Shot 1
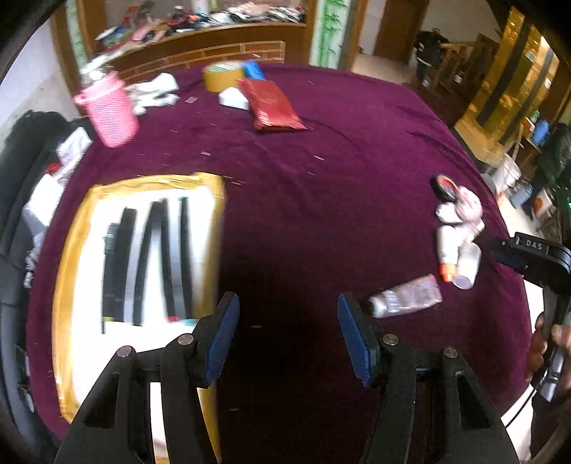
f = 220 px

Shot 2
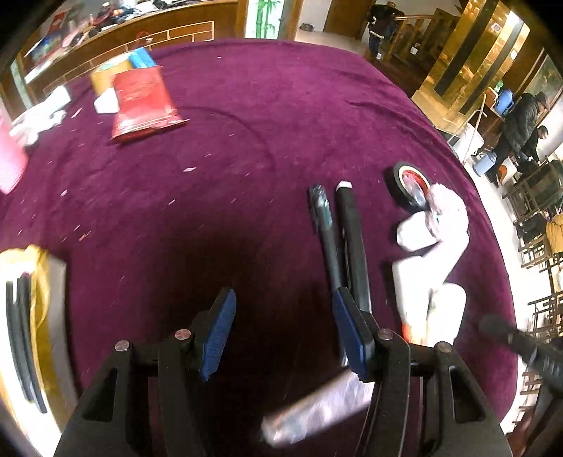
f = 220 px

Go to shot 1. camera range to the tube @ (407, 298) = 20 centimeters
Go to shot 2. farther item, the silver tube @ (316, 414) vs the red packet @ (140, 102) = the red packet
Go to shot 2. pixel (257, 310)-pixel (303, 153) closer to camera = pixel (257, 310)
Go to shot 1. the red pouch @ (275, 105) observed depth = 31 centimeters
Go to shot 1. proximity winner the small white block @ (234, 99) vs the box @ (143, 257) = the box
